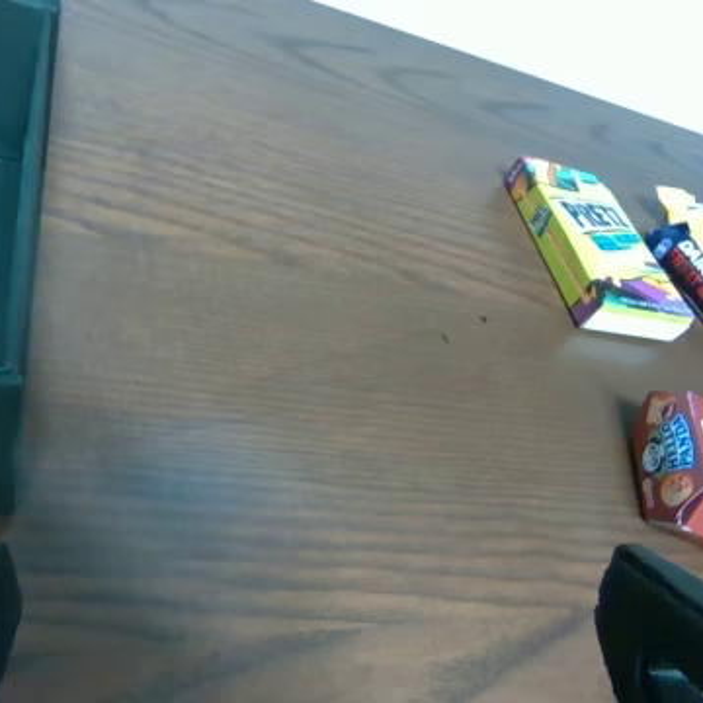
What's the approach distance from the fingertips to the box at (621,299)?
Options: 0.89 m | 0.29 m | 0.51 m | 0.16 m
0.29 m
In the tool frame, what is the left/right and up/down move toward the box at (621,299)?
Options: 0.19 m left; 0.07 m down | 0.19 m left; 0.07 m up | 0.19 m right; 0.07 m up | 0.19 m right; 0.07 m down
0.19 m right; 0.07 m down
